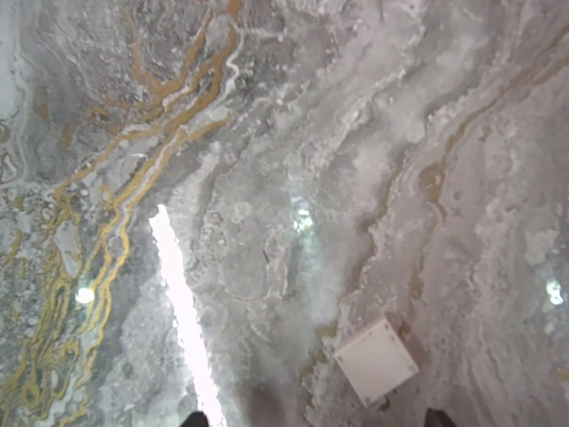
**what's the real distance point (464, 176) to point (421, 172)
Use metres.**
Around 0.012 metres

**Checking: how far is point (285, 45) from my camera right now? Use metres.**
Around 0.110 metres

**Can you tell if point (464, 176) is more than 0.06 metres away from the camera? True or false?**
True

